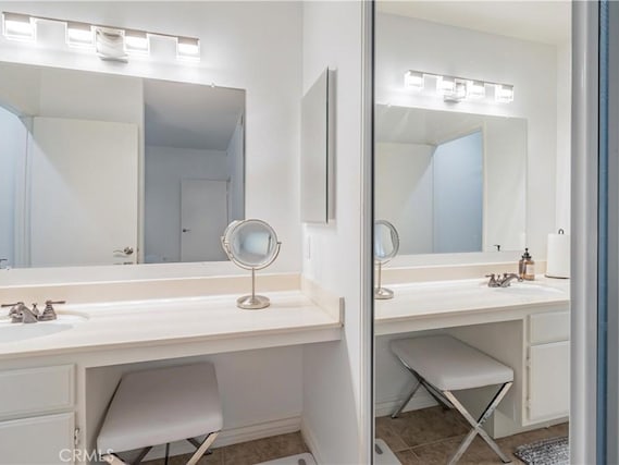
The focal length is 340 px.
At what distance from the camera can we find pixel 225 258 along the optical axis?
195 cm

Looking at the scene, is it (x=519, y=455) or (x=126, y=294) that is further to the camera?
(x=126, y=294)

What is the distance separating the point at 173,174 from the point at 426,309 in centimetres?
151

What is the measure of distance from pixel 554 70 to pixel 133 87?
1888 mm

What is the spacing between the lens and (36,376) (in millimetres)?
1152

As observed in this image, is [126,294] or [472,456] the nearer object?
[472,456]

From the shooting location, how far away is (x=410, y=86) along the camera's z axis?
110 cm

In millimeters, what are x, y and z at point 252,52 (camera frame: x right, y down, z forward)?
(-325, -1040, 1961)

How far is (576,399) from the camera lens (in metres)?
0.57

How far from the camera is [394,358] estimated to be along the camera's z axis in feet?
3.90

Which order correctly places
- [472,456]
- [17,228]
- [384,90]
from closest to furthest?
[472,456] → [384,90] → [17,228]

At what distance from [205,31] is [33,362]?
1.74 m

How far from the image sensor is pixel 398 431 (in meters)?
1.17

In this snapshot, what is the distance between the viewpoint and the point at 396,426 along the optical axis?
46.6 inches

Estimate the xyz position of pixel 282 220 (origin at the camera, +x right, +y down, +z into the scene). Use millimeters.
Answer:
(-160, -72, 2025)

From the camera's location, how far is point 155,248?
1856 millimetres

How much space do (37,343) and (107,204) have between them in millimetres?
805

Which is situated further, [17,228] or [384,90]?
[17,228]

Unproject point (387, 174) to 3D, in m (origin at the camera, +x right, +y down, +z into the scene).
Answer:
(0.28, -0.20, 1.17)

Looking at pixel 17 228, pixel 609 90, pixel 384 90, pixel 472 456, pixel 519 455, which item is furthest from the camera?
pixel 17 228

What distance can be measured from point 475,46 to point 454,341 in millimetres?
818

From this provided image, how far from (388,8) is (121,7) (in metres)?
1.45

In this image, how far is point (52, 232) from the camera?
1718 millimetres
